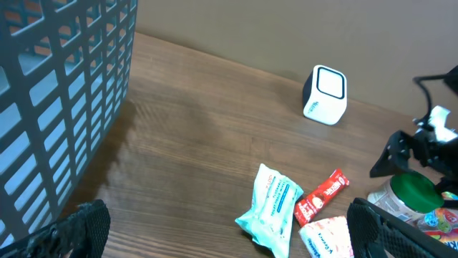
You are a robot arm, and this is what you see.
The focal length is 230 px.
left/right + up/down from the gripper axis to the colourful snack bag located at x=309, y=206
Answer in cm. right: 12.5 cm / down: 19.5 cm
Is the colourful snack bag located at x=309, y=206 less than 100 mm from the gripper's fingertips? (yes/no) no
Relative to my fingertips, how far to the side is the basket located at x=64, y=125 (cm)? left: 13.3 cm
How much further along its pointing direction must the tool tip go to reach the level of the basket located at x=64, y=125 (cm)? about 9.8 cm
